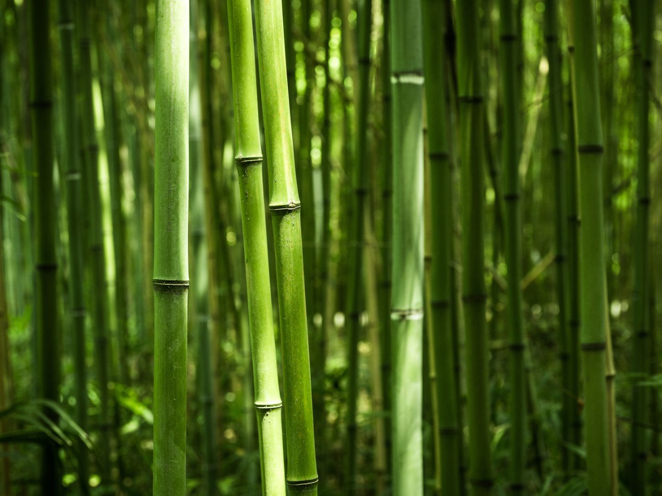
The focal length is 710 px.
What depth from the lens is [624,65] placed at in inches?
158

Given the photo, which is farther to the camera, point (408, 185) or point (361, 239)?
point (361, 239)

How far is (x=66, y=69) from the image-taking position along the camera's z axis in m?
1.18

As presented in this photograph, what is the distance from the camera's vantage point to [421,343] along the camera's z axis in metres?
0.73

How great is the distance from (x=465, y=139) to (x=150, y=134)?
1755mm

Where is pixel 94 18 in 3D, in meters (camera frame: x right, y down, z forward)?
(-0.67, -0.66, 2.07)

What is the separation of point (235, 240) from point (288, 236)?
6.22 ft

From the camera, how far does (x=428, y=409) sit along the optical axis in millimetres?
1504

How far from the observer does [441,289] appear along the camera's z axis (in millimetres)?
837

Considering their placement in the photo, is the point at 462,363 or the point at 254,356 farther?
the point at 462,363

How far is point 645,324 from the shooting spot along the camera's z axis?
1504 millimetres

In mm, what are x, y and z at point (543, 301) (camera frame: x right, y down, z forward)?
(1082, 270, 3570)

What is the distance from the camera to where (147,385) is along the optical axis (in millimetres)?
2714

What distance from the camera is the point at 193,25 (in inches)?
55.6

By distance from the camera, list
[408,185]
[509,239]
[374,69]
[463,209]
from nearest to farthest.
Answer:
[408,185] < [463,209] < [509,239] < [374,69]

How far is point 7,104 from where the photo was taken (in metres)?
2.26

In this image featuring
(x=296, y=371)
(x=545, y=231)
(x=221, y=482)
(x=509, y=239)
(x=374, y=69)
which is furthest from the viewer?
(x=545, y=231)

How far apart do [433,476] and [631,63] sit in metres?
1.70

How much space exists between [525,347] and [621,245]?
218 cm

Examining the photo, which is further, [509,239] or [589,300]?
[509,239]

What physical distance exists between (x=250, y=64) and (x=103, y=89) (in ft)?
6.91

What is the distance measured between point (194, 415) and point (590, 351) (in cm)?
160

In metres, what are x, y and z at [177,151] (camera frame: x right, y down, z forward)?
(-0.12, -0.07, 0.56)
